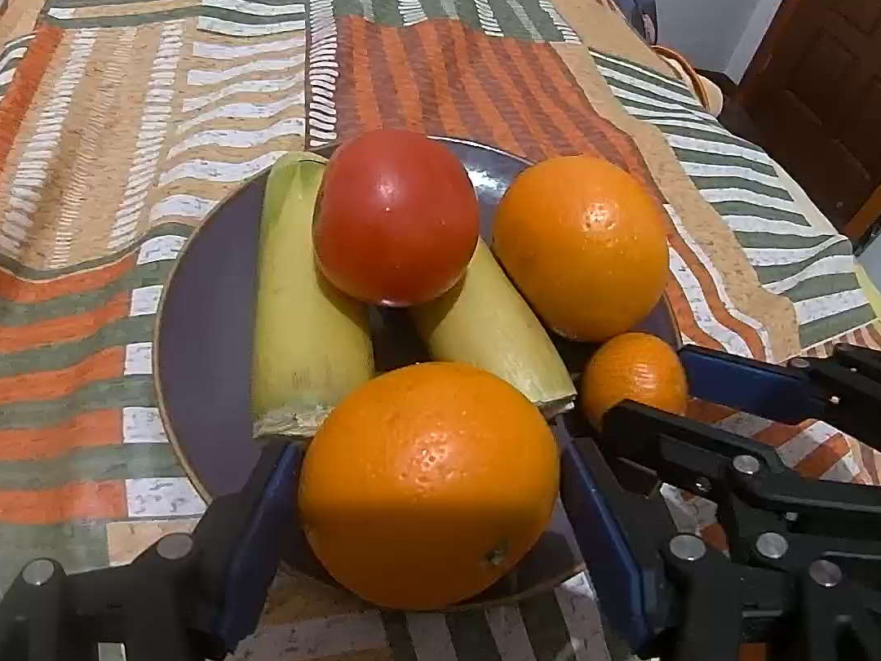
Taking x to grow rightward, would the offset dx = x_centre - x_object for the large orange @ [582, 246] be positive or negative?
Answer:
negative
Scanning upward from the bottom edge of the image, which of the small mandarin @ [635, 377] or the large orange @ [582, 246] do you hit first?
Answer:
the small mandarin
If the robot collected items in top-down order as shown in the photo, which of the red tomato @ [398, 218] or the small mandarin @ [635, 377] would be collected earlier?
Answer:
the red tomato
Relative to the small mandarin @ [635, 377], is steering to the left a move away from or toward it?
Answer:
away from
